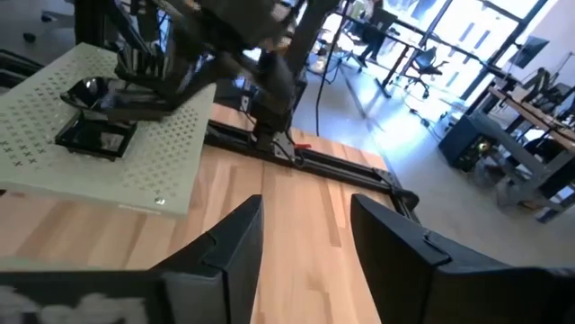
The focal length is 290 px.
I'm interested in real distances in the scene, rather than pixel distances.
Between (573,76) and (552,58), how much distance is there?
312 mm

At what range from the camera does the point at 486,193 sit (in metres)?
3.145

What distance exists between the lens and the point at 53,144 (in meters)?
0.308

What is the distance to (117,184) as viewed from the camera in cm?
30.1

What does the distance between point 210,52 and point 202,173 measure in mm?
339

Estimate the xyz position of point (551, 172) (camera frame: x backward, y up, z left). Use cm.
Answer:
(-276.3, -11.9, -254.3)

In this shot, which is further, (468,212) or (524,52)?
(524,52)

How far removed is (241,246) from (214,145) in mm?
604

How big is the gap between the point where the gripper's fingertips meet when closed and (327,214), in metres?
0.528

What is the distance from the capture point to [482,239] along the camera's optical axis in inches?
94.18

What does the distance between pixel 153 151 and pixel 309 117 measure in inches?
104.84

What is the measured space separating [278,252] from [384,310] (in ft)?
1.435

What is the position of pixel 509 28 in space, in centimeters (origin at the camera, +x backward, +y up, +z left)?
(-404.6, 184.1, -314.5)

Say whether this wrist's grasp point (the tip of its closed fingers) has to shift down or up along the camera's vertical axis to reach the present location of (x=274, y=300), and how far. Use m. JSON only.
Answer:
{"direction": "down", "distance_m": 0.189}

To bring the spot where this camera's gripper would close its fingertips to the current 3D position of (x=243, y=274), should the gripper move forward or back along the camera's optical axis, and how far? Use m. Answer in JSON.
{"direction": "back", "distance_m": 0.035}

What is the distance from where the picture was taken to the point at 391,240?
0.247 feet

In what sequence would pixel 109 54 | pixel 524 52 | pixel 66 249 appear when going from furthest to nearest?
pixel 524 52, pixel 109 54, pixel 66 249

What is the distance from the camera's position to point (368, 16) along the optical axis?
13.618 ft

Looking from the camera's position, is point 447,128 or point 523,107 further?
point 447,128

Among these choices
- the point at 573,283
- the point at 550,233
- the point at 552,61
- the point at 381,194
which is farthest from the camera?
the point at 552,61

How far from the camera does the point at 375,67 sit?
4.986 m

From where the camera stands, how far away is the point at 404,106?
4.493 metres

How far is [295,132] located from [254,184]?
267 millimetres

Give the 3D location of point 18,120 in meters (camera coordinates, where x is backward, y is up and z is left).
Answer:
(-0.314, 0.043, 0.291)

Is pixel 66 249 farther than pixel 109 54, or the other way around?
pixel 109 54

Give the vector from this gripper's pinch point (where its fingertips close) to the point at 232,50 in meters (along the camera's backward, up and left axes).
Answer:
(-0.169, 0.123, 0.062)

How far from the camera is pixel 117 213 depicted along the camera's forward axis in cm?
44.2
